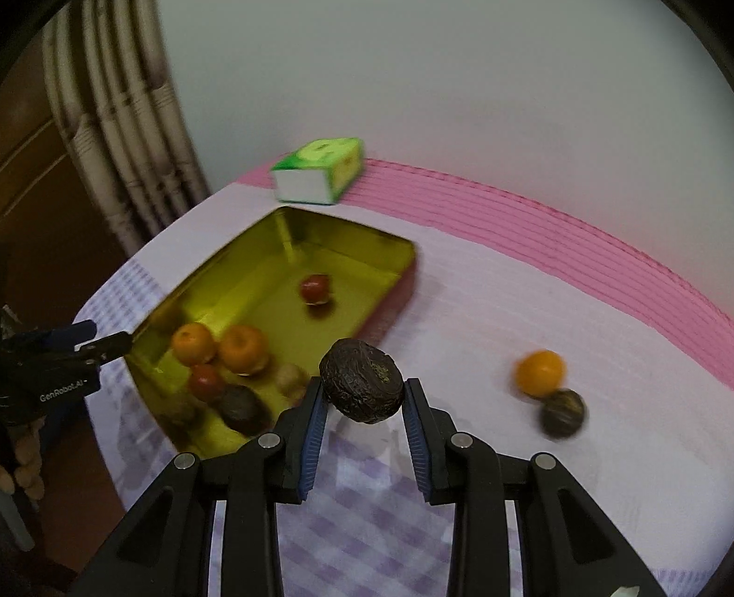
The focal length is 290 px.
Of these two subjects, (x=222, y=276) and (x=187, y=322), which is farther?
(x=222, y=276)

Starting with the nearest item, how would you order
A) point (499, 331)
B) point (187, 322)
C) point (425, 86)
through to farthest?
point (499, 331) → point (187, 322) → point (425, 86)

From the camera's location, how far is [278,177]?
38.2 centimetres

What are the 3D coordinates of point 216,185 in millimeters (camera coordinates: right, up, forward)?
(-556, 426, 905)

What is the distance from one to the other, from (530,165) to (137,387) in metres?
0.52

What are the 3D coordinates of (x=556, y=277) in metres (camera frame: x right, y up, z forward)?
(0.209, 0.025, 0.267)

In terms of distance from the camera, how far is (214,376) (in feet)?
0.64

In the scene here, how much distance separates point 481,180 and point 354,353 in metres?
0.41

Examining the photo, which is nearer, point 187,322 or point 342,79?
point 187,322

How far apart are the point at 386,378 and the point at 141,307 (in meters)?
0.36

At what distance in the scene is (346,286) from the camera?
27.8 cm

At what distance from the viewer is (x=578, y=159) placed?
28.3 centimetres

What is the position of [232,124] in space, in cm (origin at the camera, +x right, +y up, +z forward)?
(-37.5, 49.6, 63.5)

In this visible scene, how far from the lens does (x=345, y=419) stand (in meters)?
0.19

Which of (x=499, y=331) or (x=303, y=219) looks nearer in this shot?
(x=499, y=331)

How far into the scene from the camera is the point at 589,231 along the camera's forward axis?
1.039ft

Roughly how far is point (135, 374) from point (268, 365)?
12.4 centimetres

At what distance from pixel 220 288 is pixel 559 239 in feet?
1.36

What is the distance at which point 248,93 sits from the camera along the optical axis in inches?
20.76

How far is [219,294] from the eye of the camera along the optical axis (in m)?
0.28

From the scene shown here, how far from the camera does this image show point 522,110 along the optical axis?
29.1 cm

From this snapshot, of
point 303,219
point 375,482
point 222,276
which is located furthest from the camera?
point 303,219

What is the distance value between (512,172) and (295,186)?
324 mm
